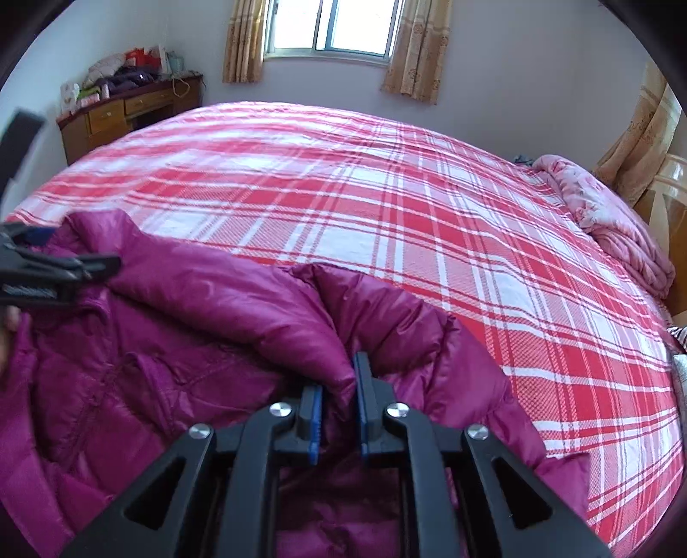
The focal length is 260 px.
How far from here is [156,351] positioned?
0.11 meters

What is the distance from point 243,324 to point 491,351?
16.0 centimetres

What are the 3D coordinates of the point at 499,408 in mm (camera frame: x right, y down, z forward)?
(87, 62, 110)

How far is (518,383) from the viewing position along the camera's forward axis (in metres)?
0.14

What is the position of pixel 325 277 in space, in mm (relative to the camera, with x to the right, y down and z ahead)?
(-6, -8, 141)

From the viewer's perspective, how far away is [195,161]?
1.062 feet

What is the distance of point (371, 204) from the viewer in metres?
0.27

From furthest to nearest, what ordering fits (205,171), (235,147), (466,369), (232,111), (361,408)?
(232,111) → (235,147) → (205,171) → (466,369) → (361,408)

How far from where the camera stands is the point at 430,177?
0.38 m

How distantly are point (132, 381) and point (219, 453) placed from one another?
0.08 m

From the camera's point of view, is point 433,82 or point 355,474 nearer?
point 355,474

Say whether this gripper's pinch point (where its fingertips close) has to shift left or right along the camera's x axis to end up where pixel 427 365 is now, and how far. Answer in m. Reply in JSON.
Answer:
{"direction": "right", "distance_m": 0.045}

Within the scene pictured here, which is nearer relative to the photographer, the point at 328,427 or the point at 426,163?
the point at 328,427

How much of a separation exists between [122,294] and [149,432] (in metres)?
0.09

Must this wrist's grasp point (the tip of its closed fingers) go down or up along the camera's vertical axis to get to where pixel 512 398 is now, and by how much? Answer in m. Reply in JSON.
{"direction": "down", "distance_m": 0.024}

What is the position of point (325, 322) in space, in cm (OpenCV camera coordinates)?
(-0.5, 1.5, 12.4)

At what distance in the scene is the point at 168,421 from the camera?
0.292ft

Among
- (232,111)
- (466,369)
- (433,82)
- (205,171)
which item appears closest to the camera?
(466,369)

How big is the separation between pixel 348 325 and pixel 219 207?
19.2cm

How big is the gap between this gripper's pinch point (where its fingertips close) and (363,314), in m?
0.03

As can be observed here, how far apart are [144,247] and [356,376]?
0.16 metres

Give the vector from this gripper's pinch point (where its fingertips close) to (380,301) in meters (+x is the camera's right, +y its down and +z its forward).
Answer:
(0.021, -0.032, 0.004)

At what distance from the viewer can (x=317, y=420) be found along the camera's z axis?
7.9 centimetres

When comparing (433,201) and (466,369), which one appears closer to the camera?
(466,369)

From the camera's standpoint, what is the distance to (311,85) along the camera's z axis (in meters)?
1.48

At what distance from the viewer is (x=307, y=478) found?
87 millimetres
